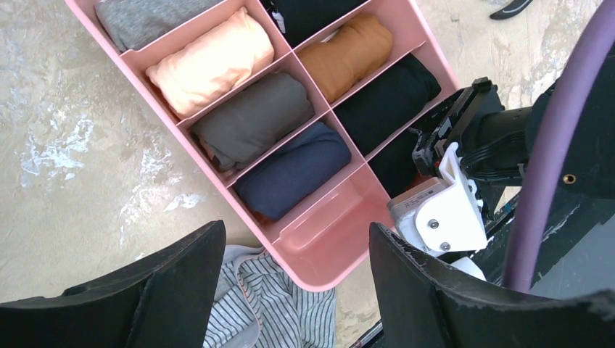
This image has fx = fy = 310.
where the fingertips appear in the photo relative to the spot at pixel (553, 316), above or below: above
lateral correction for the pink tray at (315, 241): right
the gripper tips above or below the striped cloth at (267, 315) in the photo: above
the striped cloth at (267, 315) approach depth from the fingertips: 32 mm
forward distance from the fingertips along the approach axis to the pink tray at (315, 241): 96 mm
